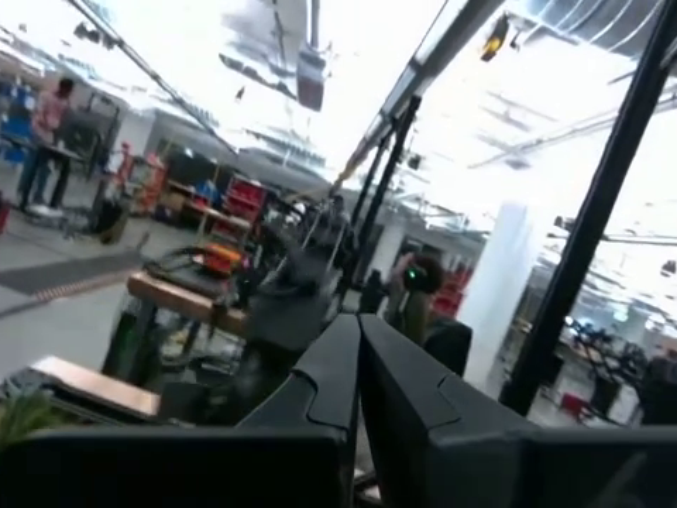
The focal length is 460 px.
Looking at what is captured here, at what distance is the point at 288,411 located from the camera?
0.201 ft

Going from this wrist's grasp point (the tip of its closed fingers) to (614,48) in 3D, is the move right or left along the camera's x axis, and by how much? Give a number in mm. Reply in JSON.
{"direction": "right", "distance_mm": 1406}

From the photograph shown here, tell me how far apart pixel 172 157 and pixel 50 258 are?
1.653 meters

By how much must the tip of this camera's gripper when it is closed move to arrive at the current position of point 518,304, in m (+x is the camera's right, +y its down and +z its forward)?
(1.796, 0.483, 4.531)

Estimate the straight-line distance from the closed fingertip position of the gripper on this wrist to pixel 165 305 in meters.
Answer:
1.671

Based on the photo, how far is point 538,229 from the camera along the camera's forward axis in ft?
14.913

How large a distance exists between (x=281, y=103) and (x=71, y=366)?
4.554 m

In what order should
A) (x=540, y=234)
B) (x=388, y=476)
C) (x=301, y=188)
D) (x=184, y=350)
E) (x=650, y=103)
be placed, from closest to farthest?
1. (x=388, y=476)
2. (x=650, y=103)
3. (x=184, y=350)
4. (x=540, y=234)
5. (x=301, y=188)

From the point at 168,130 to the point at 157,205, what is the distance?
831 millimetres

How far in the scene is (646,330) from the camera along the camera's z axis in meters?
4.403

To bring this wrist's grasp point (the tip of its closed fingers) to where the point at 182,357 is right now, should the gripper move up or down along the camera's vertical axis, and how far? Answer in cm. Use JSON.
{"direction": "down", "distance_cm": 58.1}

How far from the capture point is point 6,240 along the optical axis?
13.313 ft

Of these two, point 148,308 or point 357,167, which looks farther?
point 357,167

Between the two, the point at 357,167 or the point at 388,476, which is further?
the point at 357,167

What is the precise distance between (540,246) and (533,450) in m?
4.953

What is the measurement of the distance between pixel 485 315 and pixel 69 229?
460.2 cm

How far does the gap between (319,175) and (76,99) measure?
2733mm

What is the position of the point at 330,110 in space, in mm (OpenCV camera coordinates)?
(-90, -1565, 5003)

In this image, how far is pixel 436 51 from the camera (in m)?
2.325

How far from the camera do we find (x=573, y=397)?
15.858 ft

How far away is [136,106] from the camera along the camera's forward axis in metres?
4.897

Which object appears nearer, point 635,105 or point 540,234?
point 635,105

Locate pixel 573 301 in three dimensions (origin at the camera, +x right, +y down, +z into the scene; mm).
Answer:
(350, 71, 690)

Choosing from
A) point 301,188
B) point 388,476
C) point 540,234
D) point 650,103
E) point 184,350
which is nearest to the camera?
point 388,476

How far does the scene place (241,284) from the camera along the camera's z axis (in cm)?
186.8

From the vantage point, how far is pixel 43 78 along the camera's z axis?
467.9 centimetres

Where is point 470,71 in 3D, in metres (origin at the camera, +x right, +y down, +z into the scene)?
(1.018, -1.416, 3.572)
